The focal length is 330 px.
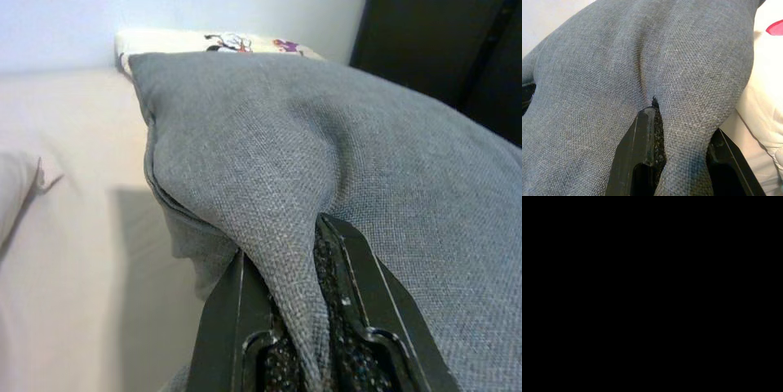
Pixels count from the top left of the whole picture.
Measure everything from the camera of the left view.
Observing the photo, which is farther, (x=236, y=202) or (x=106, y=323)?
(x=106, y=323)

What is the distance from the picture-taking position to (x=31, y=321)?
0.322 m

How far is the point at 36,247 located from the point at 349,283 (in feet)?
1.423

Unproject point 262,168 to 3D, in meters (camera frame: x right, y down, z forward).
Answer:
(0.000, -0.008, 0.093)

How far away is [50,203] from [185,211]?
0.429 meters

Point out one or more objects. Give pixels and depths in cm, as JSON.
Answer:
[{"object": "grey cloth", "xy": [326, 163], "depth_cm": 10.8}]

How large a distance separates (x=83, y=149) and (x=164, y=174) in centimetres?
51.4

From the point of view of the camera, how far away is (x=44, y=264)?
1.226 feet

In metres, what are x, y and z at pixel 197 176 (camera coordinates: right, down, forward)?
(-0.021, -0.006, 0.105)

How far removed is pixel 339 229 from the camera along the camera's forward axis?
0.268 feet

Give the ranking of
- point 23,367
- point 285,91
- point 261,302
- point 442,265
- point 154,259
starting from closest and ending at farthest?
1. point 261,302
2. point 442,265
3. point 285,91
4. point 23,367
5. point 154,259

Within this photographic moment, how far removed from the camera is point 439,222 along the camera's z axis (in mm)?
104

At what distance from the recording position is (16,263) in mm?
368

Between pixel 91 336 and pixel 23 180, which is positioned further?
pixel 23 180

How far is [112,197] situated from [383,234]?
1.492 ft

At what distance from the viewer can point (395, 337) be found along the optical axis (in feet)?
0.191

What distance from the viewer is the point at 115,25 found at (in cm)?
84.7

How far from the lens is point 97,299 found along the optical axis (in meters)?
0.350
